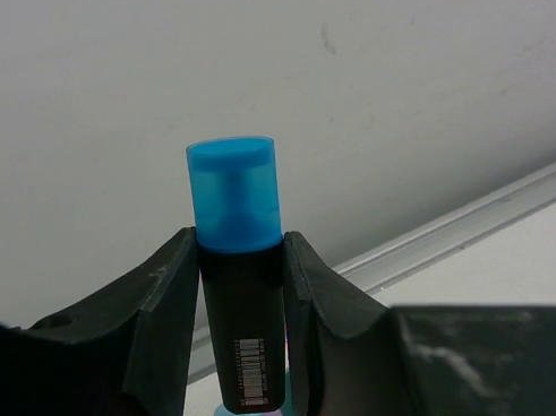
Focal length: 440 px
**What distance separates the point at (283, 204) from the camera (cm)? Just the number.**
40.7

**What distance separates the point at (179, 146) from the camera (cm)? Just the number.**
33.2

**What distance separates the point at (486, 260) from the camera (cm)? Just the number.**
40.8

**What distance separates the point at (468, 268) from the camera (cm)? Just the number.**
40.4

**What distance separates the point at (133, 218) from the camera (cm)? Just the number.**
34.9

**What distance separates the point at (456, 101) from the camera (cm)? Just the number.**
42.8

